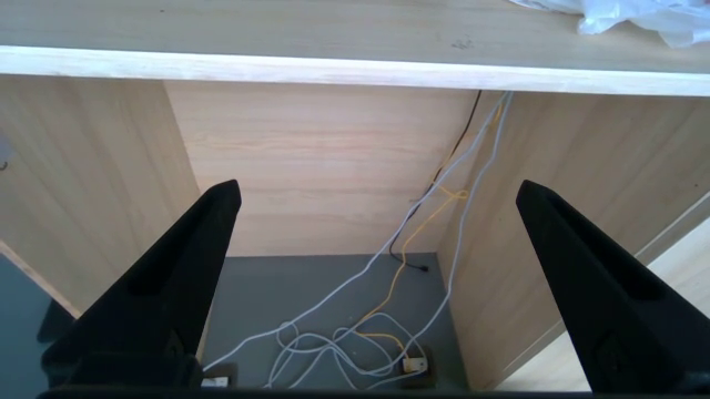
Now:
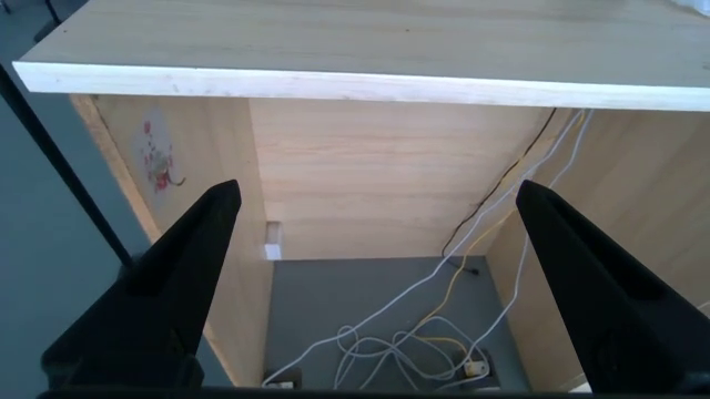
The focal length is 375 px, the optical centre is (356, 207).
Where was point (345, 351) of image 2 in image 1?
[283, 347]
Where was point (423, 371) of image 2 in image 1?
[360, 367]
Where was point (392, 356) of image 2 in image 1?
[330, 352]
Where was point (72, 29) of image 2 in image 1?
out of view
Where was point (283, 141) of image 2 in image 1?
[208, 135]
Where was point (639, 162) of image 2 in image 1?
[544, 153]
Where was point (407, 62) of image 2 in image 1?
[81, 32]
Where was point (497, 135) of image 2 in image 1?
[424, 130]
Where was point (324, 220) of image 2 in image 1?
[265, 215]
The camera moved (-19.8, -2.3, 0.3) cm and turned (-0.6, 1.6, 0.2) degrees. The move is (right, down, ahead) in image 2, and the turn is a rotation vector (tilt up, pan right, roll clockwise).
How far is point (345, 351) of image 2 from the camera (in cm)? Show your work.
In image 1: (283, 347)
Lens distortion: small
Corrected for the turn = (283, 347) rotated by (0.6, -1.6, -0.2) degrees = (273, 344)
Shift in x = 273 − 345 = -72 px
Pixels from centre = 273 − 356 = -83 px
Depth = (focal length × move right − pixels from centre × move ahead) / shift = (375 × (-19.8) − (-83) × 0.3) / (-72) = (-7425 − (-24.9)) / (-72) = -7400.1 / (-72) = 102.8 cm
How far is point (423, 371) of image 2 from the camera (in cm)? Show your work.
In image 1: (360, 367)
Lens distortion: small
Corrected for the turn = (360, 367) rotated by (0.6, -1.6, -0.2) degrees = (350, 362)
Shift in x = 350 − 423 = -73 px
Pixels from centre = 350 − 356 = -6 px
Depth = (focal length × move right − pixels from centre × move ahead) / shift = (375 × (-19.8) − (-6) × 0.3) / (-73) = (-7425 − (-1.8)) / (-73) = -7423.2 / (-73) = 101.7 cm
